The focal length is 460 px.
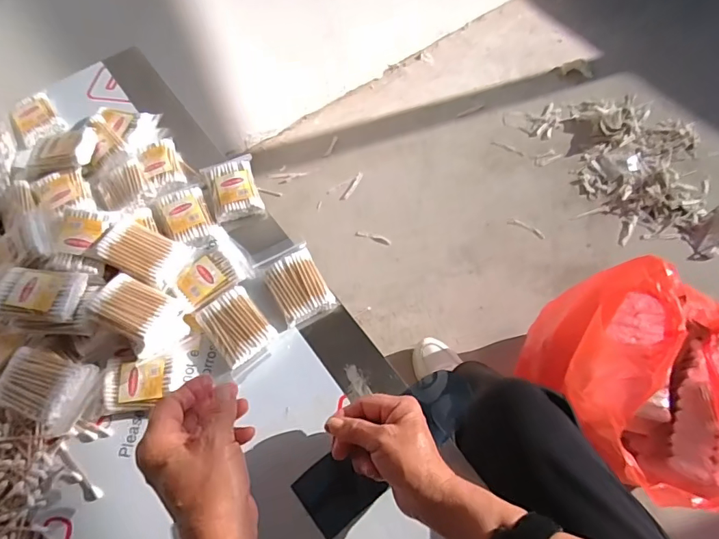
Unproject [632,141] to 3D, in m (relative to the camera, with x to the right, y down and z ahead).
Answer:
(0.685, -0.320, 1.147)

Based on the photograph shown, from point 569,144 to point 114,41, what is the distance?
1.024m

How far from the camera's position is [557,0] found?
1.400 metres

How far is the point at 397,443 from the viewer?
1.206ft

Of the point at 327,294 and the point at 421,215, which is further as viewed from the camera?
the point at 421,215

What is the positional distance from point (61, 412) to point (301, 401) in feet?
0.730

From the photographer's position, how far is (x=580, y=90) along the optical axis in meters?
1.238

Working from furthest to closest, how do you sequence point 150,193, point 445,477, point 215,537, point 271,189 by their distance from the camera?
point 271,189
point 150,193
point 445,477
point 215,537

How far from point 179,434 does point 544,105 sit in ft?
4.041

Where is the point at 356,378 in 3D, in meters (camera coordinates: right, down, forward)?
(-0.004, 0.113, 0.476)

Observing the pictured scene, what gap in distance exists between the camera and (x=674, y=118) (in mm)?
1174

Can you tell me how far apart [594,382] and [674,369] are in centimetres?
15.1

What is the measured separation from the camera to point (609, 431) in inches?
25.10

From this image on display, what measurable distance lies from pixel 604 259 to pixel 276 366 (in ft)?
2.779

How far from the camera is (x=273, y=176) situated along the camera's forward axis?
1.147 m

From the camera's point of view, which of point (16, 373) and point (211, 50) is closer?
point (16, 373)

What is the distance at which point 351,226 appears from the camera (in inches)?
42.45

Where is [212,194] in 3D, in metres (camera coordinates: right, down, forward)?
(-0.181, -0.092, 0.566)

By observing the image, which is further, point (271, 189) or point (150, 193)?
point (271, 189)

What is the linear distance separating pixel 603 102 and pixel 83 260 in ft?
4.079

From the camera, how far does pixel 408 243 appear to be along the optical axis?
1046mm

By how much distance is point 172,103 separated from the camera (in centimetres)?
65.7

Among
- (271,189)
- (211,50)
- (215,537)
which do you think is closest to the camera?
(215,537)
